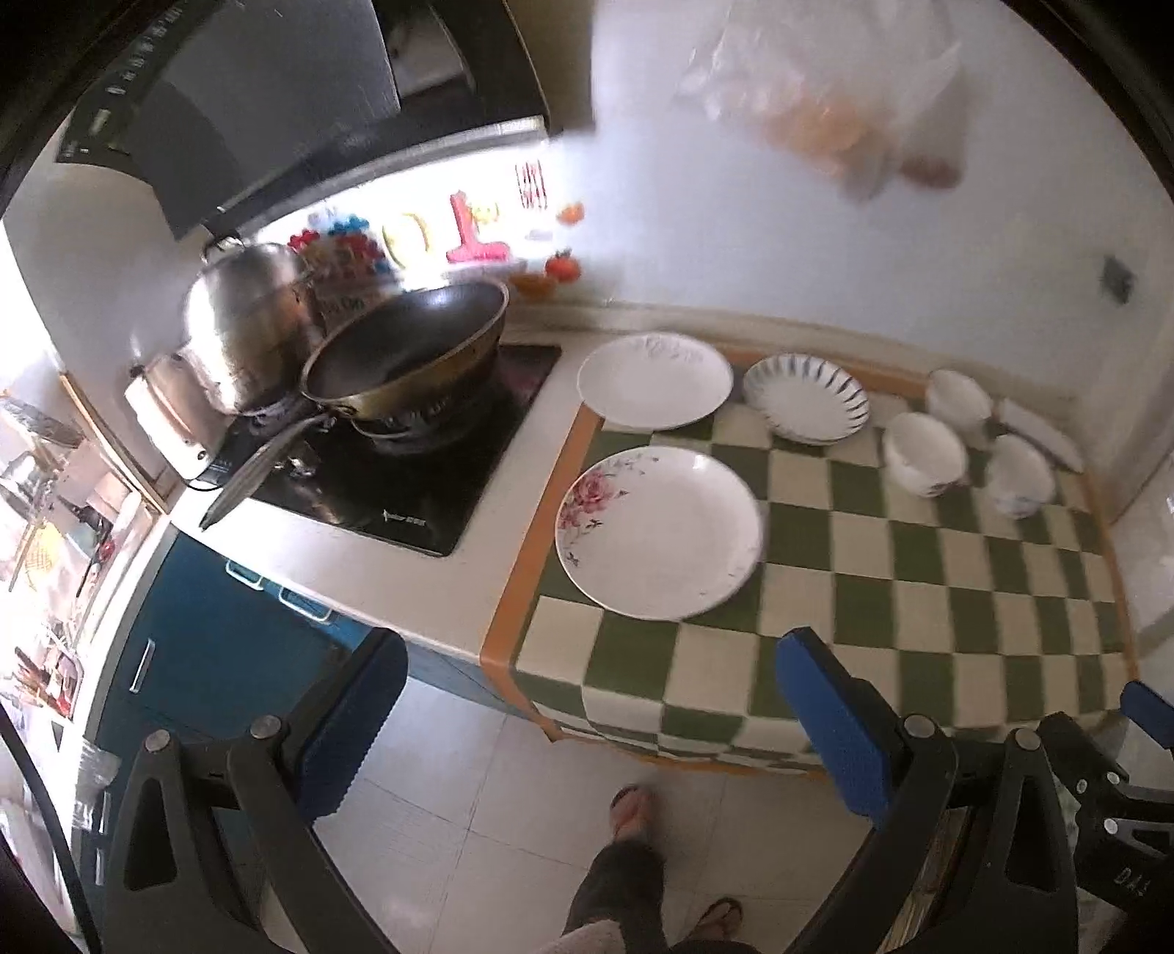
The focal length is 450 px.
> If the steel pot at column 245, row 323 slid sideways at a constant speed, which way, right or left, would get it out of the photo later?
right
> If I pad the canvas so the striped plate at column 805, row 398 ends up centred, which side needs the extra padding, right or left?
right
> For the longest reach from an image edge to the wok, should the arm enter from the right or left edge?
right
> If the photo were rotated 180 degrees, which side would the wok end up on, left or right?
right
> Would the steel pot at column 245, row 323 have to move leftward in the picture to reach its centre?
no
